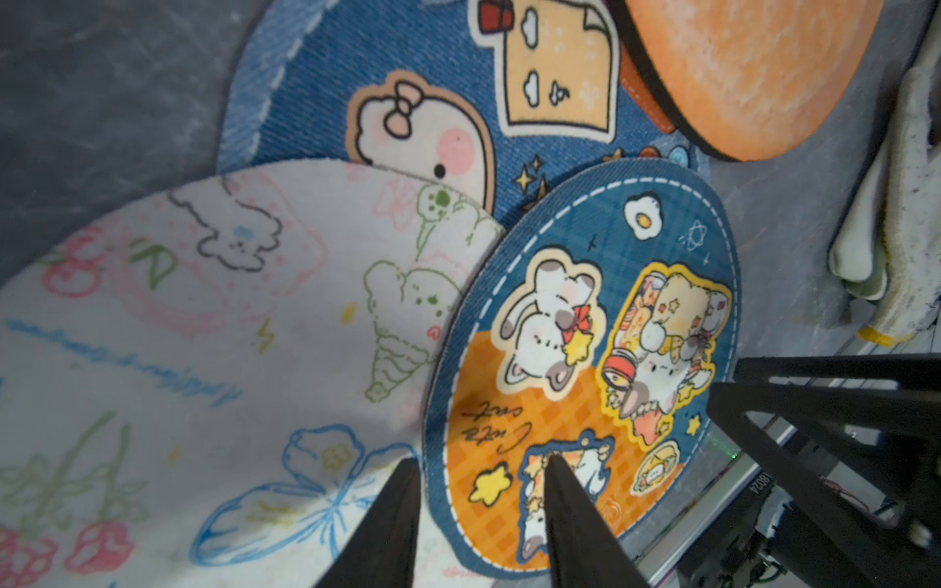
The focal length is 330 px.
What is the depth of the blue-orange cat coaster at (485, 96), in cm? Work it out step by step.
Real span ≈ 13.5 cm
Edges: (226, 113), (662, 113)
Span in the image = 662 - 226 = 436 px
Distance from the camera = focal length · real span / span in the image = 330 · 13.5 / 436 = 10.2 cm
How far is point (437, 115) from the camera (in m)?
0.089
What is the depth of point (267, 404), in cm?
8.8
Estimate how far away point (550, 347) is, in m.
0.117
